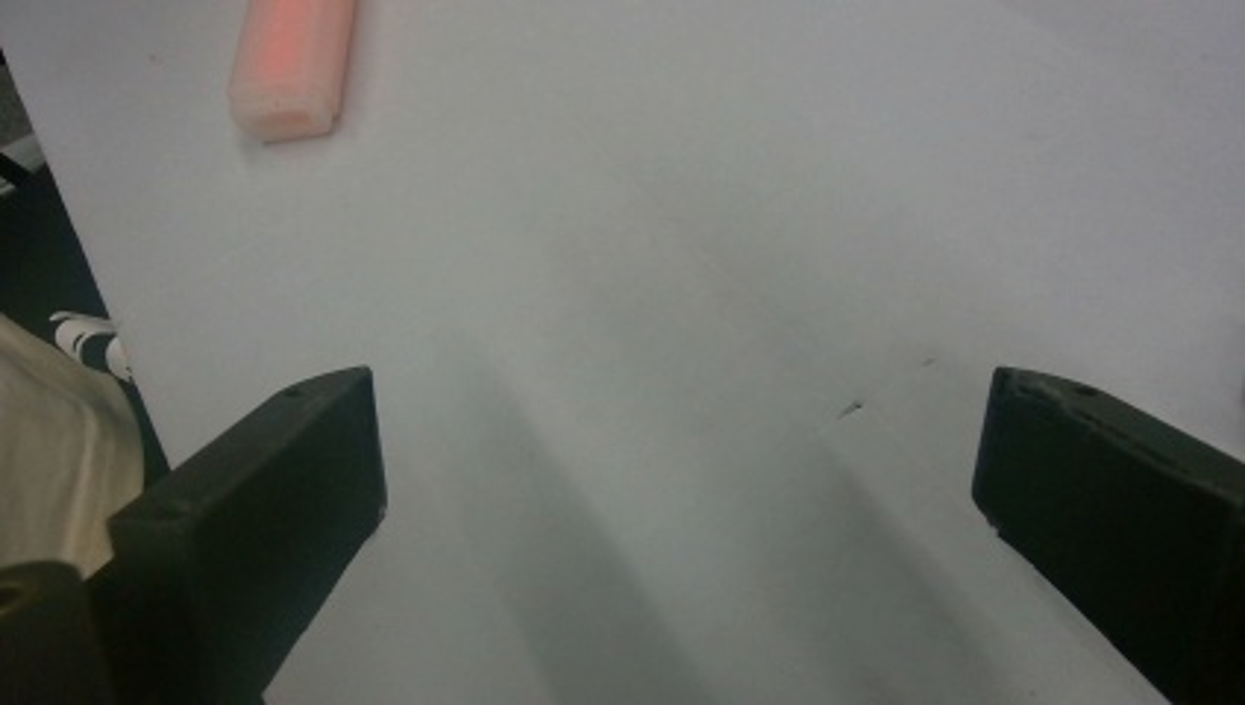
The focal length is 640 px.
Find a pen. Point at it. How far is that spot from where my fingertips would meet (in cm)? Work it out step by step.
Where the fingertips would meet: at (671, 388), depth ≈ 11.2 cm
Pen: at (298, 60), depth ≈ 16.6 cm
Forward = object depth − fingertip depth = 16.6 − 11.2 = 5.4 cm
Right of the fingertips ≈ -9.3 cm
Down from the fingertips ≈ -8.3 cm
Straight-line distance = √(forward² + right² + down²) = √(5.4² + (-9.3)² + (-8.3)²) = 13.6 cm
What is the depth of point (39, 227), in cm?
26.3
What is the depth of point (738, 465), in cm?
12.3
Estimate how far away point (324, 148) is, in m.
0.168
